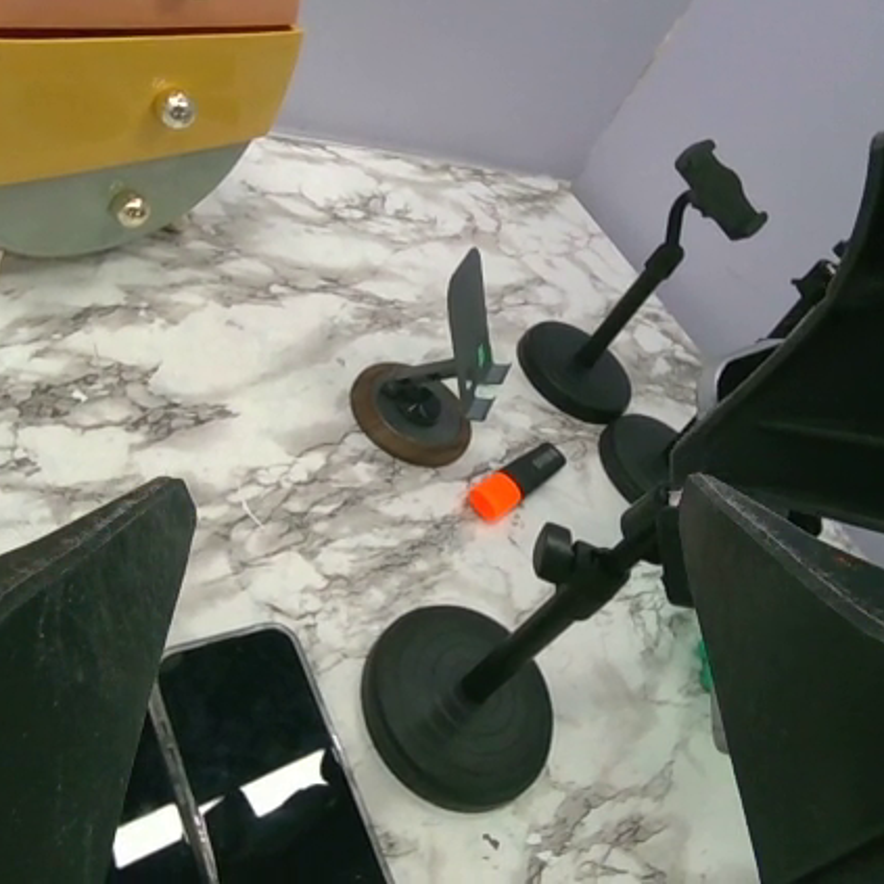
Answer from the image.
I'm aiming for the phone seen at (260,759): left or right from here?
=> Left, I think.
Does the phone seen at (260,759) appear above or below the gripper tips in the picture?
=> The phone seen at (260,759) appears below the gripper tips in the picture.
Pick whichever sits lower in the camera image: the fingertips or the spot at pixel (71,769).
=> The spot at pixel (71,769) is lower in the camera image.
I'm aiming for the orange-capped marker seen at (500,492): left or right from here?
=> Right, I think.
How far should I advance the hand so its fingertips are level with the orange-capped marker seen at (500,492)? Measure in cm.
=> 22.8 centimetres more.
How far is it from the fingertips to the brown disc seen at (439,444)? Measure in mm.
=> The brown disc seen at (439,444) is 426 millimetres away.
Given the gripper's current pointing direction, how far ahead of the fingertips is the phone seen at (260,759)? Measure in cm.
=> The phone seen at (260,759): 2.9 centimetres.
